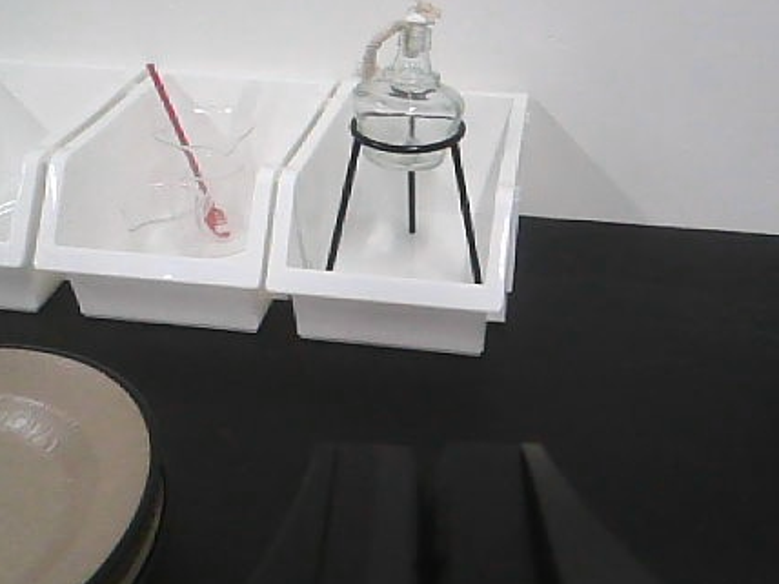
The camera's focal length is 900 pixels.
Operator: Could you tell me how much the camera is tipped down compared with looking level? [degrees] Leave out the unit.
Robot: 33
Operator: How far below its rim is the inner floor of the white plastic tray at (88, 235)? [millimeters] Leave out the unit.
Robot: 105
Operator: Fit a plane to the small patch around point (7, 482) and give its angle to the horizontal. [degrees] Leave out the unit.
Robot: 5
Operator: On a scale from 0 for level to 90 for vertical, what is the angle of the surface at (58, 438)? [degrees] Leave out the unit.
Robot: 25
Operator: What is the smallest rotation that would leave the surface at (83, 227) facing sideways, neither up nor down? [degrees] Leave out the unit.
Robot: 18
